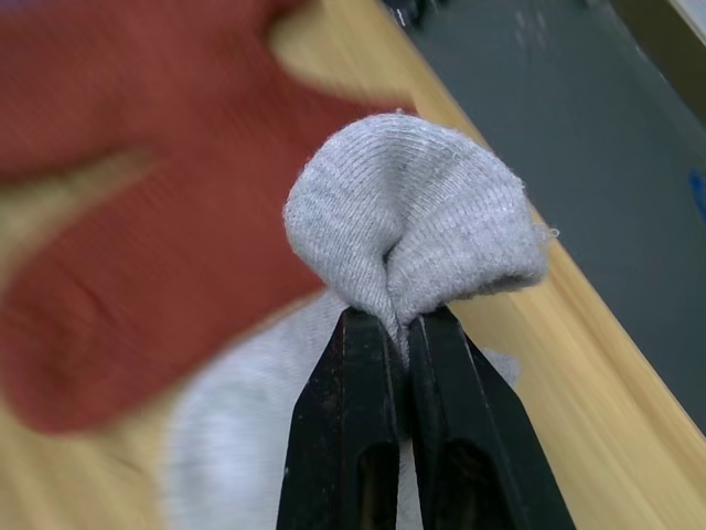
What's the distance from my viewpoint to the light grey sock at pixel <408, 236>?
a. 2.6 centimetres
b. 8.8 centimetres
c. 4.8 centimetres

b

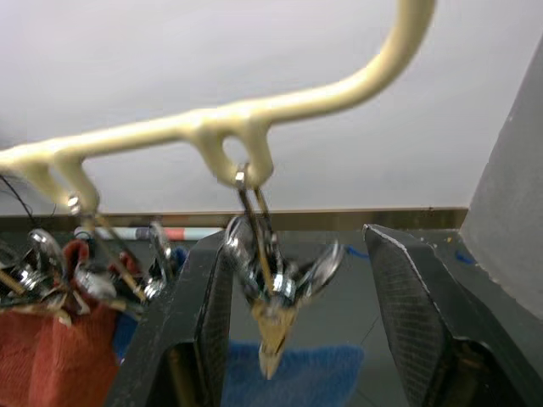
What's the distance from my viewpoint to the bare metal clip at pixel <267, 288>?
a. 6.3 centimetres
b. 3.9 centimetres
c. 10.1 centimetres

c

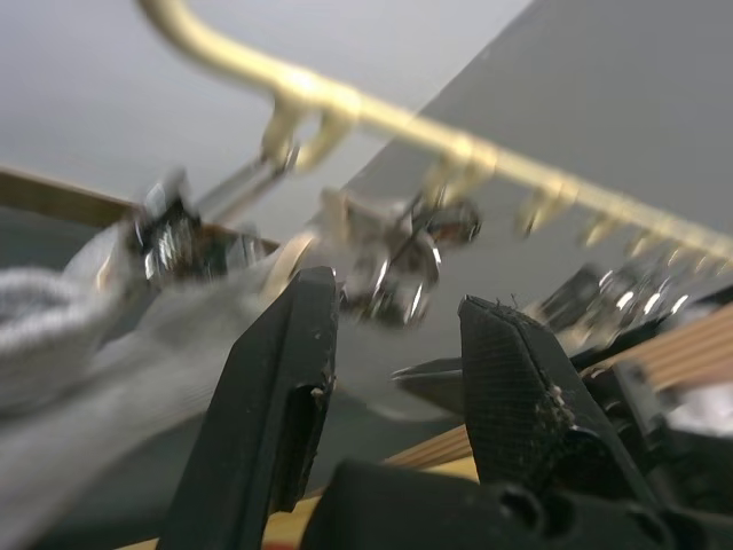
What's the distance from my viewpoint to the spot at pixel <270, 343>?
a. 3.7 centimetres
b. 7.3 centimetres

b

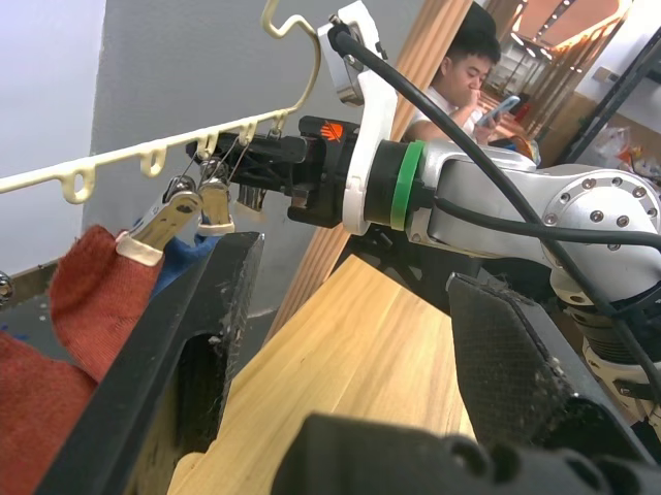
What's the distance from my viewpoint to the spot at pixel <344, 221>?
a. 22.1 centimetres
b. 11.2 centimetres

a

